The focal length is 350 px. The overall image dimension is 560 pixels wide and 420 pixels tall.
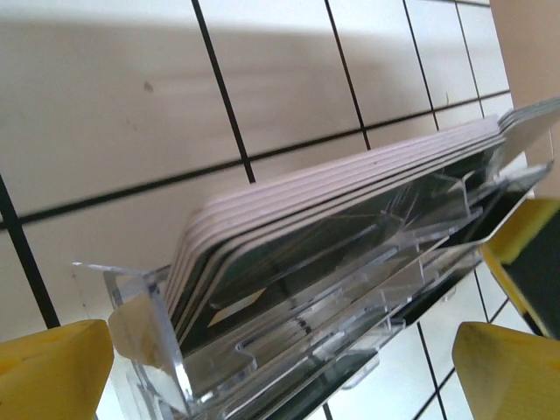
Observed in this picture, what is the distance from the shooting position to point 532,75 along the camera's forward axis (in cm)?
42.4

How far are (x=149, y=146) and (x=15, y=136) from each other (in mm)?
46

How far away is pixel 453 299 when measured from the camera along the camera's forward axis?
28.3 cm

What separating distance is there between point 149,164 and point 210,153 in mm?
30

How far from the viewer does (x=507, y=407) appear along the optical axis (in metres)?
0.07

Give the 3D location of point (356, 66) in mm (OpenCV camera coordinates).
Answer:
(54, -101, 239)

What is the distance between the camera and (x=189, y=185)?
15.7 centimetres

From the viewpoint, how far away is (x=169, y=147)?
153 mm

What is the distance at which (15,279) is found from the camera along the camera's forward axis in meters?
0.12

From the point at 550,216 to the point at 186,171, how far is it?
15.2 centimetres

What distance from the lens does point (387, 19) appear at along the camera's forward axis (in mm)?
268

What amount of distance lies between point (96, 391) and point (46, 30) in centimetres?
12.9

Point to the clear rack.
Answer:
(150,324)

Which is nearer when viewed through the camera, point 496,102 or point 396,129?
point 396,129

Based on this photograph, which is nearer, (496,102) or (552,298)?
(552,298)

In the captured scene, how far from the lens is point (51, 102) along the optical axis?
0.13 m

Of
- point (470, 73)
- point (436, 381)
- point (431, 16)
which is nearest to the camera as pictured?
point (436, 381)

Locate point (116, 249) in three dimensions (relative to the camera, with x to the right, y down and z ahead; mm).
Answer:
(-64, 15, 136)
